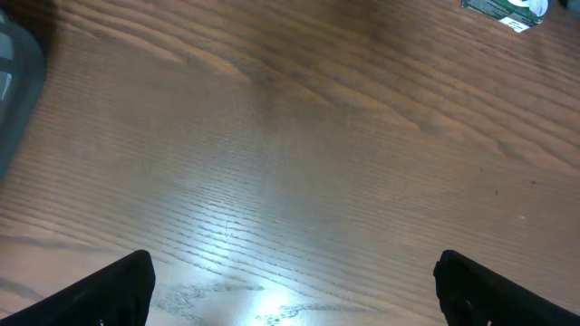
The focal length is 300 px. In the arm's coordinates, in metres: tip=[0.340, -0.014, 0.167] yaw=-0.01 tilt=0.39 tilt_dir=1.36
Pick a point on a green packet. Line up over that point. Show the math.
Green packet: pixel (520, 14)
Spot straight below the gripper: (274, 187)
Offset right in the image ≈ 0.207 m
Offset up in the image ≈ 0.151 m
Image right, in the arm's axes = (cos(yaw), sin(yaw)) = (cos(-0.01), sin(-0.01)) = (1.000, -0.010)
Image up, in the arm's axes = (-sin(yaw), cos(yaw)) = (0.010, 1.000)
Move = offset right * image right + offset up * image up = 0.207 * (1.000, -0.010) + 0.151 * (0.010, 1.000) = (0.209, 0.149) m
New position = tip + move = (0.340, -0.014) + (0.209, 0.149) = (0.549, 0.135) m
Distance to move = sqrt(0.209^2 + 0.149^2) = 0.257 m
Lined up already (within 0.02 m)? 0.257 >= 0.02, so no
